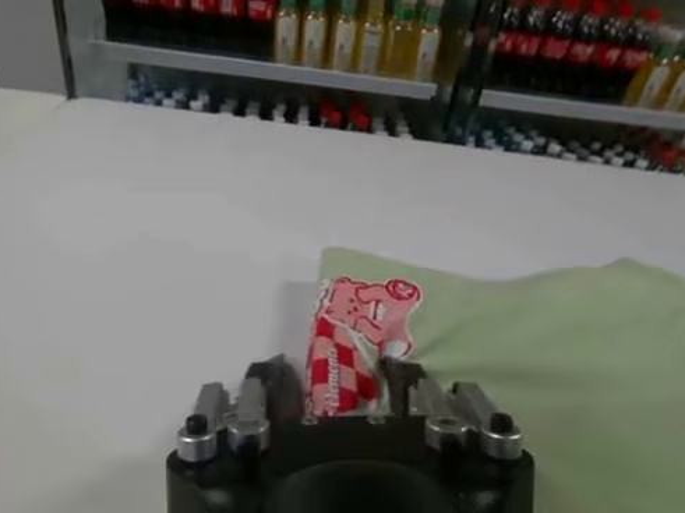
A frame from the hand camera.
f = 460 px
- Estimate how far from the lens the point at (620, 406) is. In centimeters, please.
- ~26.4 centimeters
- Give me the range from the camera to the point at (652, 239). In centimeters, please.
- ~45.6 centimeters
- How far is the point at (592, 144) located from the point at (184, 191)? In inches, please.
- ~59.2 inches
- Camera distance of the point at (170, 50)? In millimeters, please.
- ~1123 millimeters
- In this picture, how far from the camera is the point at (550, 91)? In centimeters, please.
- ~130.0 centimeters
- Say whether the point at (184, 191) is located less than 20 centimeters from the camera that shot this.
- No
